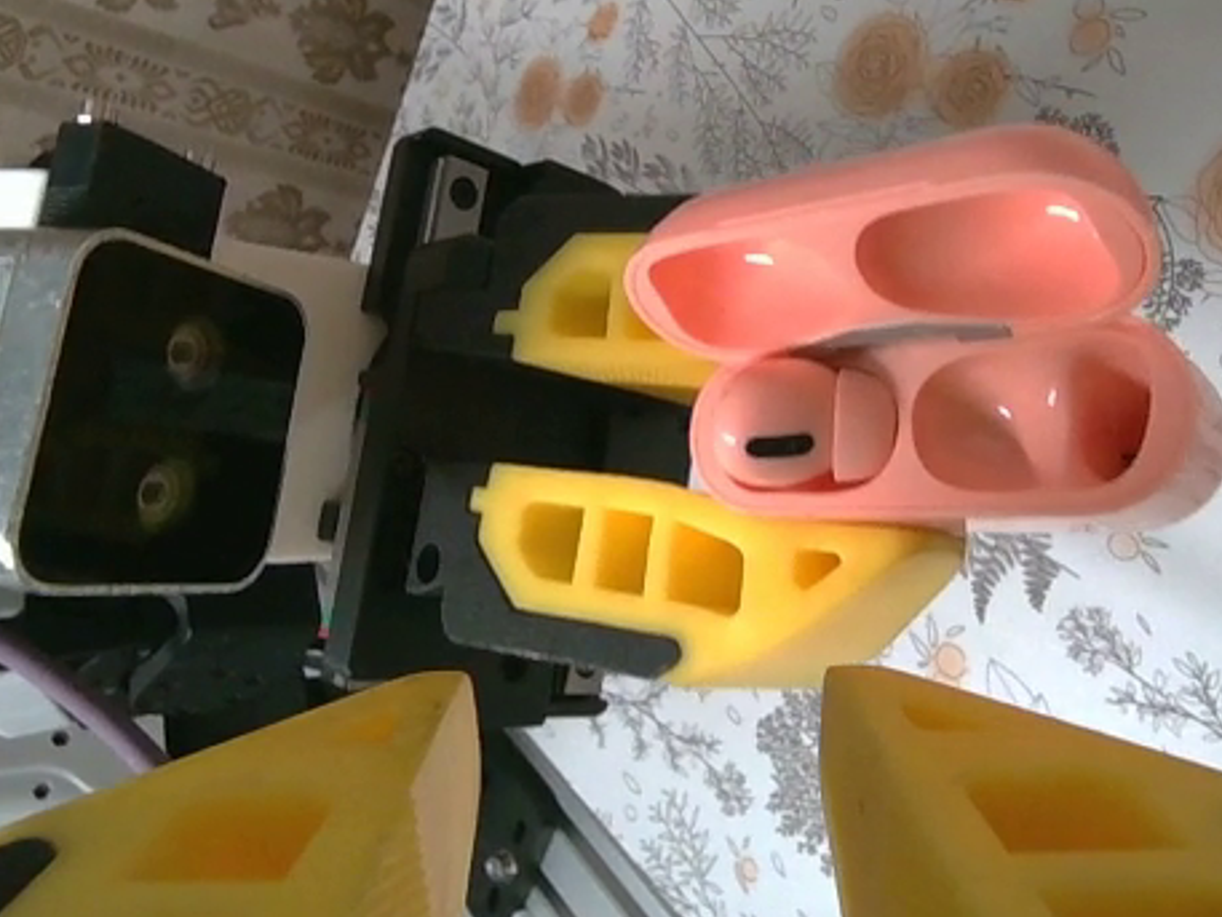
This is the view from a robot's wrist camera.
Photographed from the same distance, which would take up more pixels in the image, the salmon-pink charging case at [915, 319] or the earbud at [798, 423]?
the salmon-pink charging case
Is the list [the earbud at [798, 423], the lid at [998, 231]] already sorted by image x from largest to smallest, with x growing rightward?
no
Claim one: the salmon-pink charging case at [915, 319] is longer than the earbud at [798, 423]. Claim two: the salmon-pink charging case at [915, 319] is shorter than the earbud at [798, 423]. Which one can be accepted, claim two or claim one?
claim one
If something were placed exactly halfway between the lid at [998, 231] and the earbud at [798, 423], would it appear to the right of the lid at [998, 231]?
no
